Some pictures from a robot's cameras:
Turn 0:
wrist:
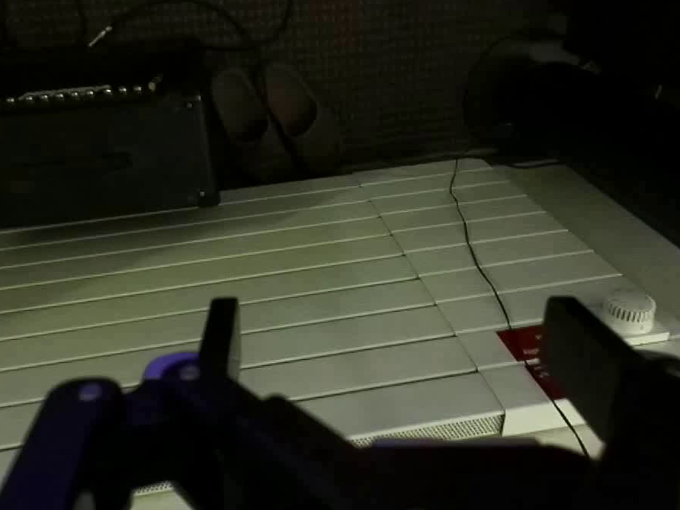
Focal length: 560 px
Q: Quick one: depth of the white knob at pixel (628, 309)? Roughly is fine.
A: 78 cm
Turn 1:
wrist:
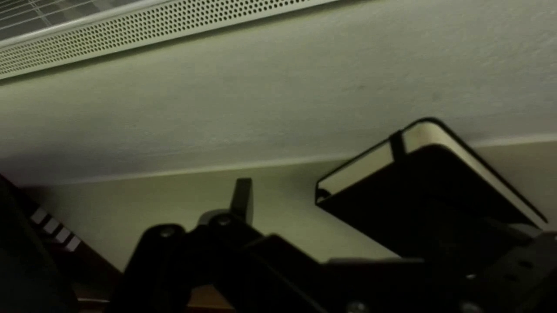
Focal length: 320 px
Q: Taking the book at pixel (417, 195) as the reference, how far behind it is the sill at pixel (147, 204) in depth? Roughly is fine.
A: 6 cm
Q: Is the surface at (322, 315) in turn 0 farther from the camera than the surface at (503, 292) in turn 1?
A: yes
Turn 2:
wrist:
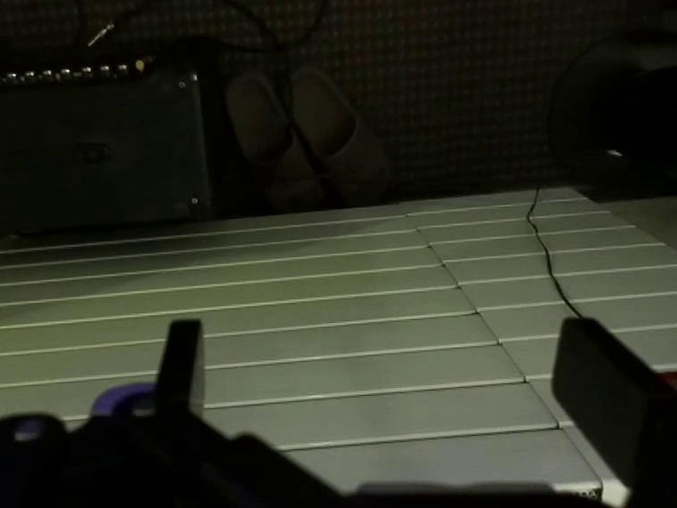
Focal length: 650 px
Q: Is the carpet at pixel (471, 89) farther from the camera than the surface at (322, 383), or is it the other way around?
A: the carpet at pixel (471, 89)
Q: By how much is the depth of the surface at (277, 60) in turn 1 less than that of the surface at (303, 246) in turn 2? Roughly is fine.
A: 83 cm
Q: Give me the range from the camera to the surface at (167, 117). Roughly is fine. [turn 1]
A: 23 cm
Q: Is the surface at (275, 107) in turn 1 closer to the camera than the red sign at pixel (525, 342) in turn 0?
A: yes
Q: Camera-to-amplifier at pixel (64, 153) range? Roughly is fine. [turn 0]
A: 89 cm
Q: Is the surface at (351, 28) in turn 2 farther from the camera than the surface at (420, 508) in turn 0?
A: yes
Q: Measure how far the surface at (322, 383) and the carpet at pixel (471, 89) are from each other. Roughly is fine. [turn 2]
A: 79 cm
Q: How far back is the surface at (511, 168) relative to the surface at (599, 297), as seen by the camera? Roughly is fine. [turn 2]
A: 50 cm
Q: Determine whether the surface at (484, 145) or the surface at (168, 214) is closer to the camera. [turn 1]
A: the surface at (484, 145)
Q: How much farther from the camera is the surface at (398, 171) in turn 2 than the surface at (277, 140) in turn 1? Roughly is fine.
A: 111 cm
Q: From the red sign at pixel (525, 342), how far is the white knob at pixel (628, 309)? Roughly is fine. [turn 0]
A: 14 cm
